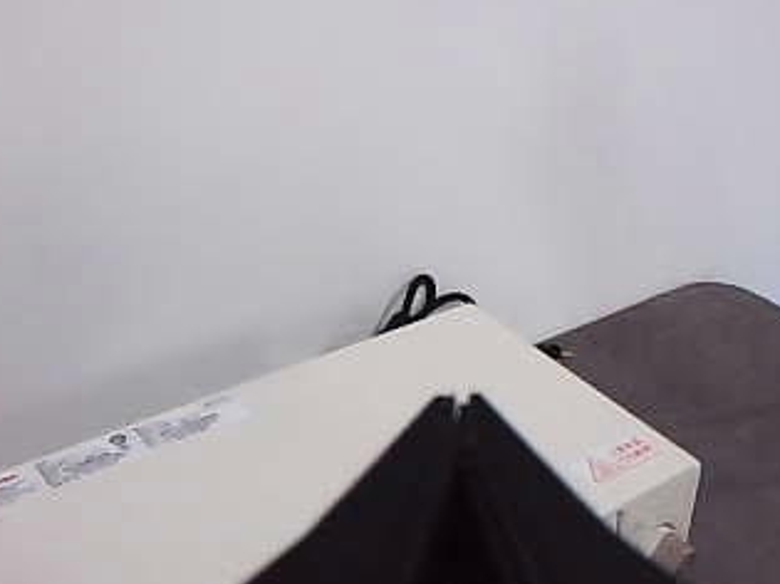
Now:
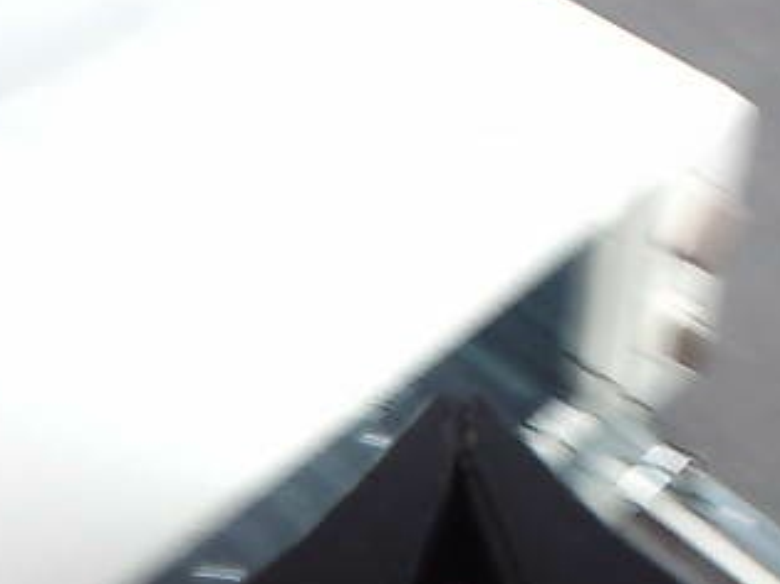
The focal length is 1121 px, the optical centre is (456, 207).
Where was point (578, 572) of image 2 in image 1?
on the gripper
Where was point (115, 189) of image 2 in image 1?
[218, 473]
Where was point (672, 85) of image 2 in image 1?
[646, 445]
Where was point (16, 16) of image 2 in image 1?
[150, 339]
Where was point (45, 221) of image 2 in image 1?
[166, 490]
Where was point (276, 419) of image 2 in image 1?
out of view
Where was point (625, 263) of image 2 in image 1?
hidden
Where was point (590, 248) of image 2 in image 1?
hidden
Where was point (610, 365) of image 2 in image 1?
out of view
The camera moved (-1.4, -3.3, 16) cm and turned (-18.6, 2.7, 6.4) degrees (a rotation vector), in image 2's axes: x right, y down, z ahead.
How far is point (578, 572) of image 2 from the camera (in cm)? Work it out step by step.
In image 1: it moves with the camera, so can't triangulate
Estimated depth ≈ 8.8 cm
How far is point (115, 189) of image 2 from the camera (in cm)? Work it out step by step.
In image 1: (218, 473)
Lens distortion: small
Without the rotation = (218, 473) rotated by (18.6, -2.7, -6.4) degrees = (180, 133)
Parallax in x = 180 - 115 = 65 px
Pixels from centre = 180 - 456 = -276 px
Depth = (focal length * move right - pixels from centre * move ahead) / parallax = (1121 * (-1.4) - (-276) * 16) / 65 = (-1569.4 - (-4416)) / 65 = 2846.6 / 65 = 43.8 cm
